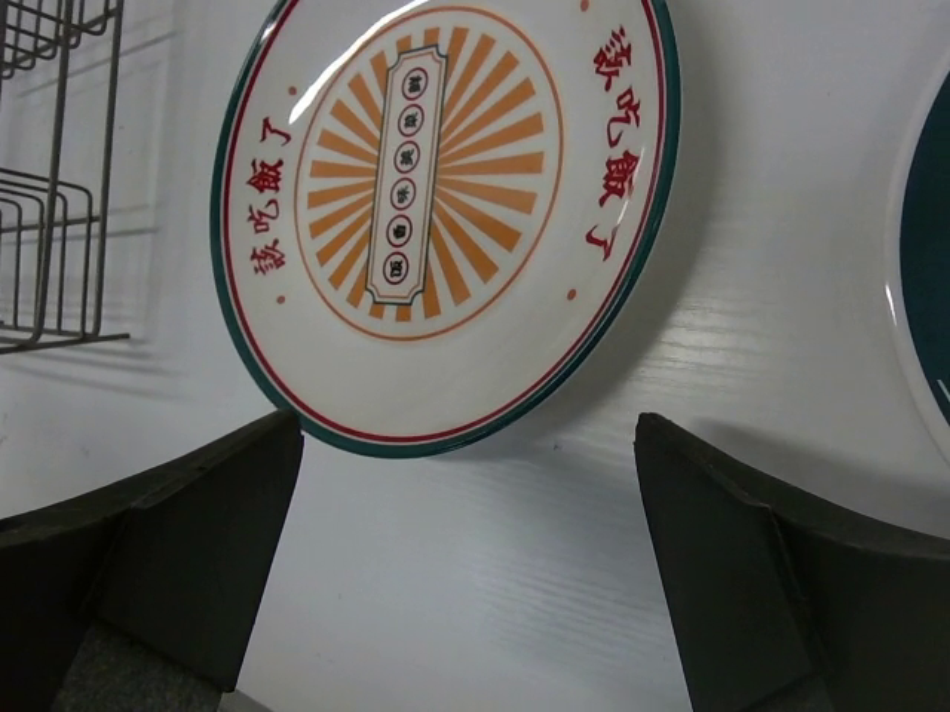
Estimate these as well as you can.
The side-to-side move that centers the gripper on the dish rack at (48, 211) is 24.5 centimeters left.
The gripper's remaining advance to be level with the dish rack at (48, 211) is 18.8 centimeters.
The arm's lateral step to align the jaws with the large orange-centred plate at (443, 174) is 1.1 centimeters left.
Looking down the gripper's axis, the fingertips are behind the large orange-centred plate at (443, 174) by 10.3 centimeters.
